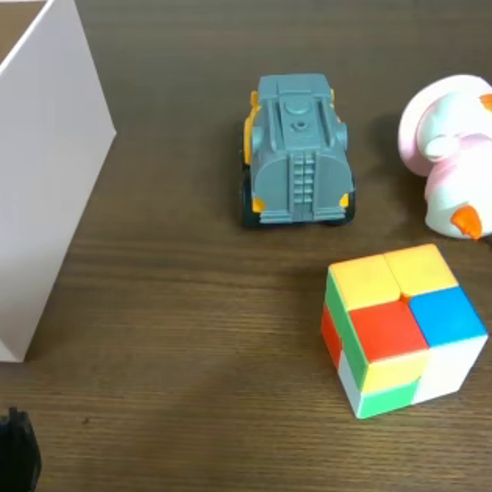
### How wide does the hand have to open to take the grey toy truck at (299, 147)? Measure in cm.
5.3 centimeters

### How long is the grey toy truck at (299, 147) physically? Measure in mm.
82 millimeters

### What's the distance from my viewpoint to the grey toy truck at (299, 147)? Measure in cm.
24.2 centimeters

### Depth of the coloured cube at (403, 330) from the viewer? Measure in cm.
19.6 centimeters

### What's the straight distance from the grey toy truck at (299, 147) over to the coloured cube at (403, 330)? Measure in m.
0.100 meters

